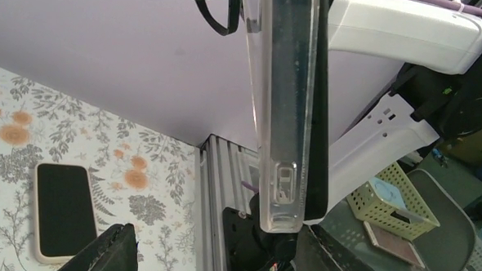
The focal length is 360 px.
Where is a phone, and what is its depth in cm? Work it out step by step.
Position in the image: (64, 206)
Endpoints: (35, 213), (94, 212)
Apparent size = sqrt((94 - 35)**2 + (213 - 212)**2) = 59 px
True size ~ 7.2 cm
Distance from the camera = focal length * true size / apparent size = 360 * 7.2 / 59 = 43.9 cm
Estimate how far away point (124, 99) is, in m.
0.745
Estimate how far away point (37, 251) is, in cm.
40.4
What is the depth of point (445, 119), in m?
0.371
